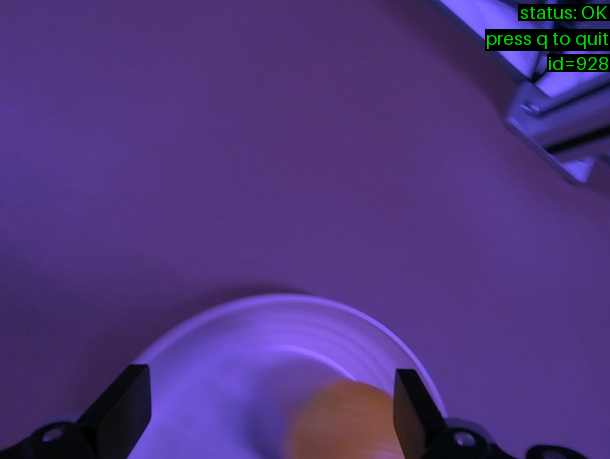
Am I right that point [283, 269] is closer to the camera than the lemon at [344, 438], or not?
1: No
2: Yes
1: No
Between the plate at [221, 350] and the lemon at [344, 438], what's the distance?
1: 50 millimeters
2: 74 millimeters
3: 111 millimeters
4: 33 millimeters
2: 74 millimeters
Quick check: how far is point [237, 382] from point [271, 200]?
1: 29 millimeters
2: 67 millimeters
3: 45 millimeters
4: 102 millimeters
4: 102 millimeters
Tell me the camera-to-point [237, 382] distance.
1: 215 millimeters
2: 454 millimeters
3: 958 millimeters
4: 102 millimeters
1: 215 millimeters
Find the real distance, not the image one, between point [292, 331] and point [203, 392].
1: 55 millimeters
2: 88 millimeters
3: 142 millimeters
1: 55 millimeters
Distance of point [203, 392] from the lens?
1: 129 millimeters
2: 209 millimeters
2: 209 millimeters
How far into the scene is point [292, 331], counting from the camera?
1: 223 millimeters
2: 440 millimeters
1: 223 millimeters
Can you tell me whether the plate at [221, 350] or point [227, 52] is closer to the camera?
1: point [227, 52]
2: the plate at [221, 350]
2: the plate at [221, 350]
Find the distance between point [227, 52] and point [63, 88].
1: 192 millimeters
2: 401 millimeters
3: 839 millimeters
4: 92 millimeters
4: 92 millimeters
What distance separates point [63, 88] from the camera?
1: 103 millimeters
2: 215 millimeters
2: 215 millimeters
